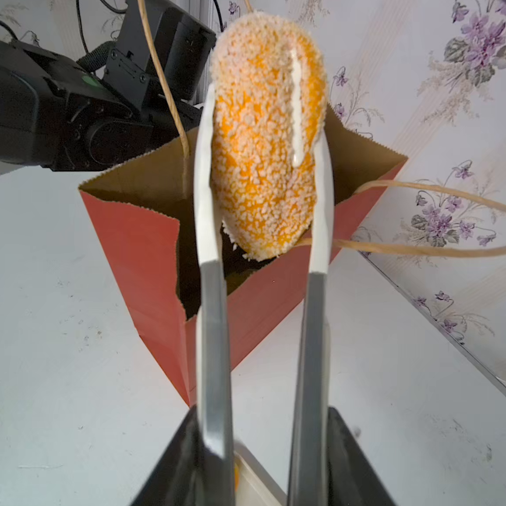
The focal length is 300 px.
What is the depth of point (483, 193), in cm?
40.3
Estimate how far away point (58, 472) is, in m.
0.30
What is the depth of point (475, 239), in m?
0.43
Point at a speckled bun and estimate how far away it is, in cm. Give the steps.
Pixel: (263, 191)
Edges: (213, 136), (316, 135)
Size in the image = √((316 − 213)² + (136 − 135)²) = 103 px
Real size ≈ 4.1 cm
Distance from the camera = focal length × real size ÷ size in the image = 300 × 4.1 ÷ 103 = 11.9 cm
